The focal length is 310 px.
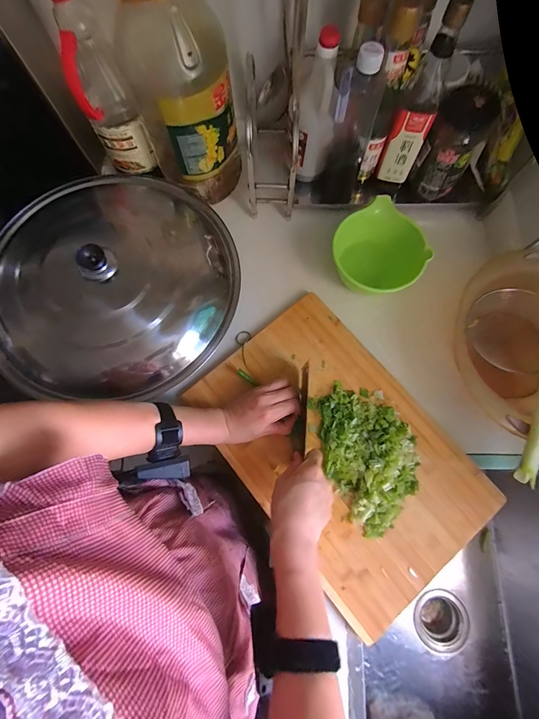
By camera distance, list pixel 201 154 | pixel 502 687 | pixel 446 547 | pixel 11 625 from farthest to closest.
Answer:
1. pixel 502 687
2. pixel 201 154
3. pixel 446 547
4. pixel 11 625

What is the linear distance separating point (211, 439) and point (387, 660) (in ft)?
2.022

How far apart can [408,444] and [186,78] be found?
615mm

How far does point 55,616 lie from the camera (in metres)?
0.168

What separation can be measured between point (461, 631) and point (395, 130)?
96.9 centimetres

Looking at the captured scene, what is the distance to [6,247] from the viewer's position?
0.503m

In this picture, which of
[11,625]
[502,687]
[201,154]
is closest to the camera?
[11,625]

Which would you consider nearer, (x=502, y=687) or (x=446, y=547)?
(x=446, y=547)

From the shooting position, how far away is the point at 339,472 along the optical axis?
49.1cm

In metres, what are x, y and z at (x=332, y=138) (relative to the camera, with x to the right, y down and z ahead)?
(0.105, -0.369, 0.518)

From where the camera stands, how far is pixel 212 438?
1.502 feet

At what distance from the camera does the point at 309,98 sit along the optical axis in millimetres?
472

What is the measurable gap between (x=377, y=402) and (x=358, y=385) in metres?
0.041

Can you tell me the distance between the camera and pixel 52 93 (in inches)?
27.00

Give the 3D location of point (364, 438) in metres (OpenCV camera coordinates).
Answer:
(0.152, 0.127, 0.497)

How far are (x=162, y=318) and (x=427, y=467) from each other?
18.75 inches

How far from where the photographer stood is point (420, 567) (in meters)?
0.466

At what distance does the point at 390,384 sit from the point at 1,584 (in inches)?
20.28

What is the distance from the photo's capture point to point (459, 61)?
48.9 centimetres

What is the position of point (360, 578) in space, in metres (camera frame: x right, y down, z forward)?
(0.137, 0.328, 0.464)

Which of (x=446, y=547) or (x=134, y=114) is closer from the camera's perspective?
(x=446, y=547)

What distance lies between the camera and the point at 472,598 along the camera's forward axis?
662 millimetres

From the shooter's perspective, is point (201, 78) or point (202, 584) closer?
point (202, 584)
